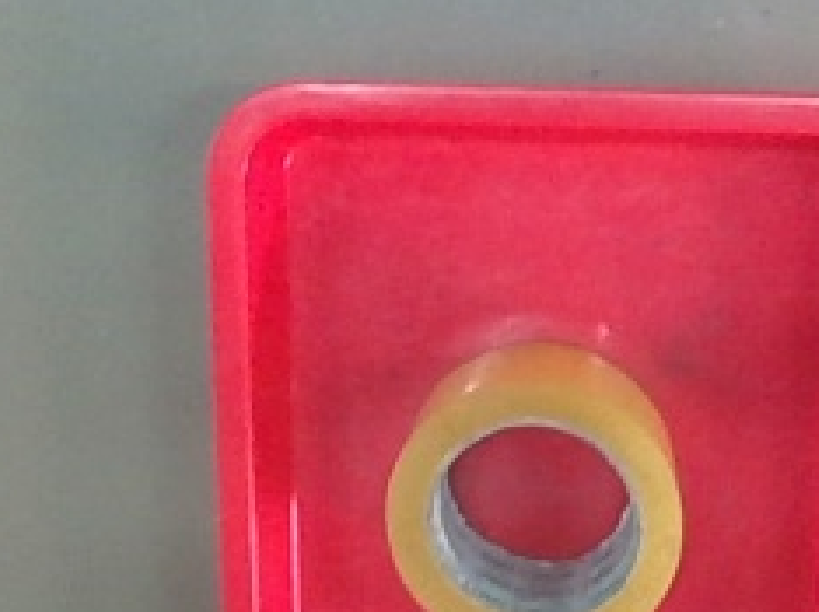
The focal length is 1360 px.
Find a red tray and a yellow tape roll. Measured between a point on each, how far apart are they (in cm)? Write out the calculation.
Red tray: at (729, 239), depth ≈ 52.8 cm
Yellow tape roll: at (526, 606), depth ≈ 52.1 cm
Difference in the image plane ≈ 16.2 cm
Depth difference = 52.8 − 52.1 = 0.7 cm
Straight-line distance = √(difference in the image plane² + depth difference²) = √(16.2² + 0.7²) = 16.2 cm
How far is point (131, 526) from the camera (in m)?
0.560
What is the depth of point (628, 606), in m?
0.509
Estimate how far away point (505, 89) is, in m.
0.499
